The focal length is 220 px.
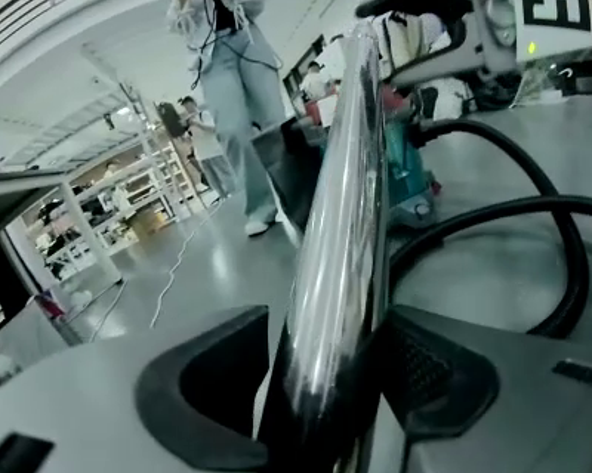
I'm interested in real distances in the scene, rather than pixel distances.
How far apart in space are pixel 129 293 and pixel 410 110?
1.41m

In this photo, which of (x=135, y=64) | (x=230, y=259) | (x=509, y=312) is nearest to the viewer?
(x=509, y=312)

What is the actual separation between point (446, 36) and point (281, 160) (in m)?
2.49

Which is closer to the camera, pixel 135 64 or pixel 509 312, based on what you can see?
pixel 509 312

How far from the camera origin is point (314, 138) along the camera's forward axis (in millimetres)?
568

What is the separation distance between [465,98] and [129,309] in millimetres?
3234

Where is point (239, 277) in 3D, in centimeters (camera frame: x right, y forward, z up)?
(-19.6, 77.5, -14.2)

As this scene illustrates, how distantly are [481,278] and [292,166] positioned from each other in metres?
0.57

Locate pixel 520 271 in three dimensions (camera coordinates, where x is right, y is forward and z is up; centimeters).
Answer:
(41.5, 31.1, -8.5)

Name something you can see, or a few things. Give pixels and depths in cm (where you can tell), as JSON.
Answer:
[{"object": "black hose", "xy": [574, 257]}, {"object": "person", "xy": [234, 61], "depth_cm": 75.0}, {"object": "shiny metal tube", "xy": [342, 194]}]

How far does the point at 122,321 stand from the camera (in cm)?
78.2

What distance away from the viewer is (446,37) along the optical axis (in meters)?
1.43

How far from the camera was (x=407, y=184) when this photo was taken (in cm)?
53.4

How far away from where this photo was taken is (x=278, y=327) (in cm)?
49.9

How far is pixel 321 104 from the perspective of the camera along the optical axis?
504 millimetres

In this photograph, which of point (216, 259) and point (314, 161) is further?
point (216, 259)

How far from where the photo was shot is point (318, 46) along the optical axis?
12.838ft

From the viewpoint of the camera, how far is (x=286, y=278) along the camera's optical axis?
657 mm
